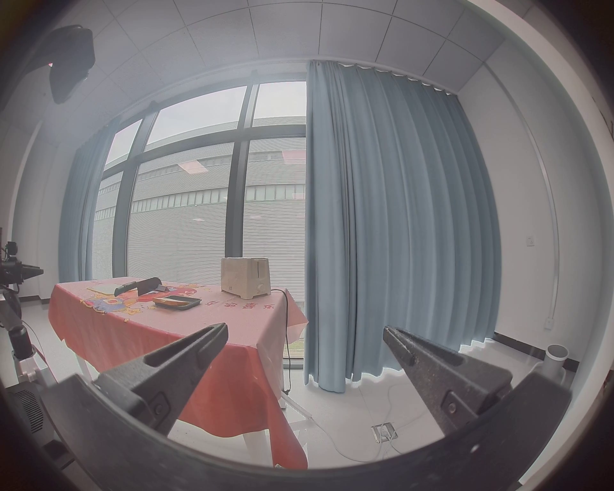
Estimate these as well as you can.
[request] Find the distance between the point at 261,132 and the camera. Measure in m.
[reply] 1.24
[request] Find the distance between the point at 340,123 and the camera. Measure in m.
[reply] 1.06
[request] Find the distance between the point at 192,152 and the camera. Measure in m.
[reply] 1.29
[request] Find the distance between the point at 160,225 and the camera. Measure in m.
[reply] 1.26
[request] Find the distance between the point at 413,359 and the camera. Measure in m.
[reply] 0.06
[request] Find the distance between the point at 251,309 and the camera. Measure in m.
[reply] 0.49
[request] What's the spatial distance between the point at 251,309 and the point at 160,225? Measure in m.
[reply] 1.50
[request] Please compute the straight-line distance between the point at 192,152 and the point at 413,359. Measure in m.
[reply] 1.94
